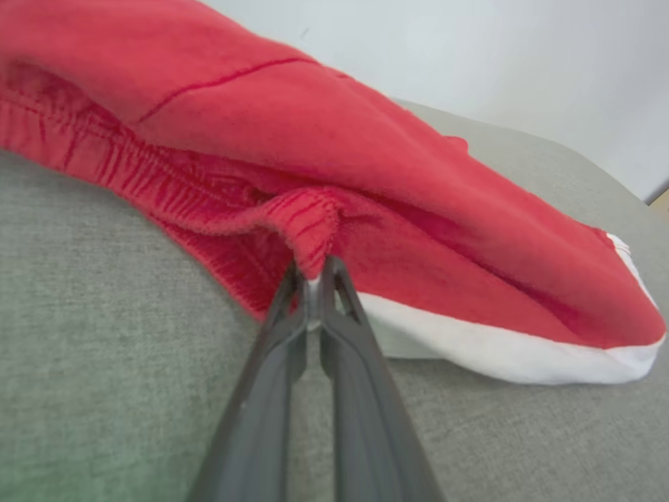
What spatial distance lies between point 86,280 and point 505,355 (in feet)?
0.439

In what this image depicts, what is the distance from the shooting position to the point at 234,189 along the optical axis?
4.63 inches

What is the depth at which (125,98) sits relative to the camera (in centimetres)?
9.8

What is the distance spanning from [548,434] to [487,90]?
2.028 ft

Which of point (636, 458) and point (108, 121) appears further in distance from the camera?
point (636, 458)

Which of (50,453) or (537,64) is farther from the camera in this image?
(537,64)

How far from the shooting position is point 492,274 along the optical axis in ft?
0.450

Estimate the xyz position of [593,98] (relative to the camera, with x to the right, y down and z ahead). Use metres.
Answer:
(0.513, -0.303, 0.748)

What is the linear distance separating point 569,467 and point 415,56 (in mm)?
529

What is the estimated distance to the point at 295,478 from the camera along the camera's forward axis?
9.0 centimetres

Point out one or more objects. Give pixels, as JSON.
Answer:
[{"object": "garment", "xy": [247, 120]}]

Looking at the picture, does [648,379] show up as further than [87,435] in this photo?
Yes

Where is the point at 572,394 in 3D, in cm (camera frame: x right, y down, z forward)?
(9.3, 5.7, 15.4)

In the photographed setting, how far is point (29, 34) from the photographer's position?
0.094 metres

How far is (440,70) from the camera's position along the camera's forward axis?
0.560 metres

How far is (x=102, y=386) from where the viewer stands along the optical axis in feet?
0.269

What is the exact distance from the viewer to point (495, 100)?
2.136 feet

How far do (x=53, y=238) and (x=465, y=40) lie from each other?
23.57 inches
